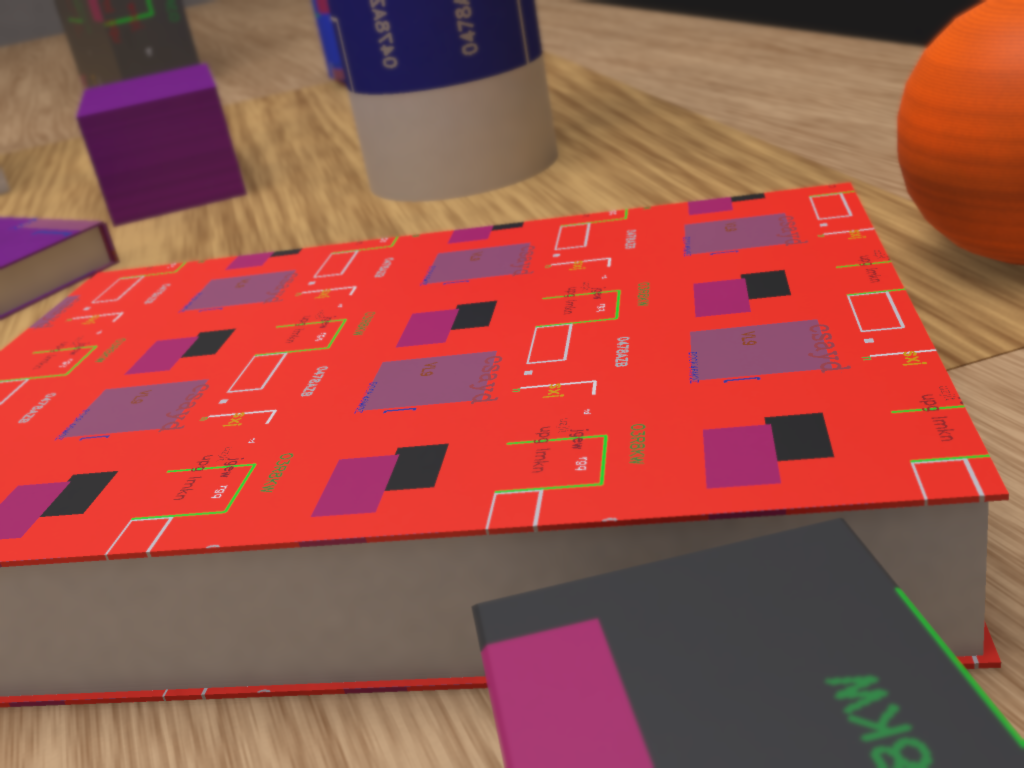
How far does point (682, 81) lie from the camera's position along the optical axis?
0.510m

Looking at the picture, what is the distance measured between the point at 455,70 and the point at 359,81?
0.038m

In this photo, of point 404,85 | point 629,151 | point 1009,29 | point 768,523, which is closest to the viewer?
point 768,523

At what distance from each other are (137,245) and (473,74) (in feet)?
0.474

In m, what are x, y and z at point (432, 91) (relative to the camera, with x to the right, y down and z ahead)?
(-0.028, -0.103, 0.381)

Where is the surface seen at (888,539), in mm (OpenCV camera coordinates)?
(50, 21, 145)

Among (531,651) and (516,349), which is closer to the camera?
(531,651)

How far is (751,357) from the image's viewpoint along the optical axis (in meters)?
0.183

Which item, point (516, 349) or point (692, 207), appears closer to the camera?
point (516, 349)

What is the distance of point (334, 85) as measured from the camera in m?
0.654

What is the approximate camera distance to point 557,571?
6.06 inches

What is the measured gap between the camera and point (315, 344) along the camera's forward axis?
220 millimetres

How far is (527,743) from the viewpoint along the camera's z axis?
0.338ft

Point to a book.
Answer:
(461, 443)

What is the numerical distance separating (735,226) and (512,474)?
0.105 m

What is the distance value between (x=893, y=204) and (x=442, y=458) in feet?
0.666

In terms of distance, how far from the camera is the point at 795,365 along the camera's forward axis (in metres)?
0.178

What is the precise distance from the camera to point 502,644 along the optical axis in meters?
0.116
